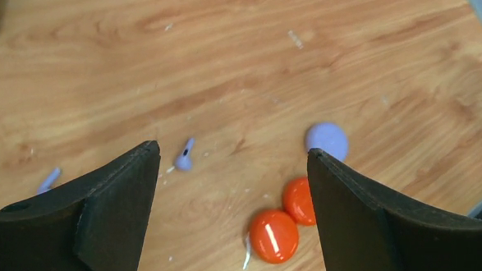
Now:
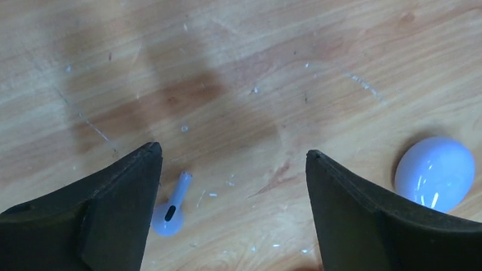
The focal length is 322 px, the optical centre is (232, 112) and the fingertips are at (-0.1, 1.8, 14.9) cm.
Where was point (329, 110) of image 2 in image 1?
[259, 111]
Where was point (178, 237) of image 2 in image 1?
[190, 178]
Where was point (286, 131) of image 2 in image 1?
[240, 121]
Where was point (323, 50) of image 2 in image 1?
[249, 84]
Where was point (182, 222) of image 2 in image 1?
[191, 168]
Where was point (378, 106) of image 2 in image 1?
[285, 110]
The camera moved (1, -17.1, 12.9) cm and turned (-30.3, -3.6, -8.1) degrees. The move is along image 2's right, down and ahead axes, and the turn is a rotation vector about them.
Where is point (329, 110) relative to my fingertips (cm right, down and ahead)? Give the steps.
Match in image 1: (259, 111)
Lens distortion: small
With the camera's turn undone = (259, 111) rotated by (30.3, 3.6, 8.1) degrees = (299, -71)
Parallax in y = -71 - 110 = -181 px
Pixels from centre = -71 - 112 = -183 px
Depth = (focal length × move down - pixels from centre × move ahead) / parallax = (322 × (-17.1) - (-183) × 12.9) / (-181) = (-5506.2 - (-2360.7)) / (-181) = -3145.5 / (-181) = 17.4 cm
Right of the camera = (x - centre x) × depth / focal length = (329 - 232) × 17.4 / 322 = 5.2 cm
Down from the camera = (y - centre y) × depth / focal length = (110 - 112) × 17.4 / 322 = -0.1 cm
From the fingertips = (right, down, depth) - fingertips = (5.2, -0.1, 17.4) - (-0.1, 1.8, 14.9) = (5.3, -1.9, 2.5) cm
Between the fingers? no
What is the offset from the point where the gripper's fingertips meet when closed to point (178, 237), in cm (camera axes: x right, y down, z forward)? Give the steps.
Match in image 1: (190, 178)
Lens distortion: small
With the camera's turn undone = (190, 178) rotated by (30.3, 3.6, 8.1) degrees = (213, -2)
Parallax in y = -2 - 237 = -239 px
Pixels from centre = -2 - 112 = -114 px
Depth = (focal length × move down - pixels from centre × move ahead) / parallax = (322 × (-17.1) - (-114) × 12.9) / (-239) = (-5506.2 - (-1470.6)) / (-239) = -4035.6 / (-239) = 16.9 cm
Right of the camera = (x - centre x) × depth / focal length = (178 - 232) × 16.9 / 322 = -2.8 cm
Down from the camera = (y - centre y) × depth / focal length = (237 - 112) × 16.9 / 322 = 6.6 cm
From the fingertips = (right, down, depth) - fingertips = (-2.8, 6.6, 16.9) - (-0.1, 1.8, 14.9) = (-2.7, 4.8, 2.0) cm
Between the fingers? no
